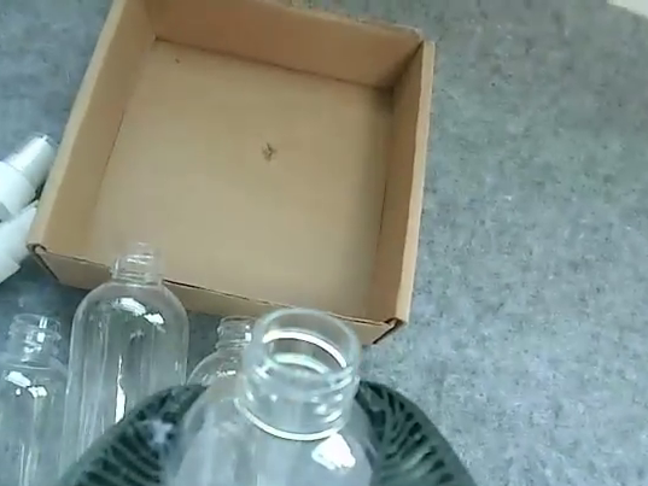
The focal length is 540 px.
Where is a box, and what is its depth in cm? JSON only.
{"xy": [261, 169], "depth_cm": 28.0}
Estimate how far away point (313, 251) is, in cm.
26.8
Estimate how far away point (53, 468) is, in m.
0.220
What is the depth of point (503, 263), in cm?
28.2
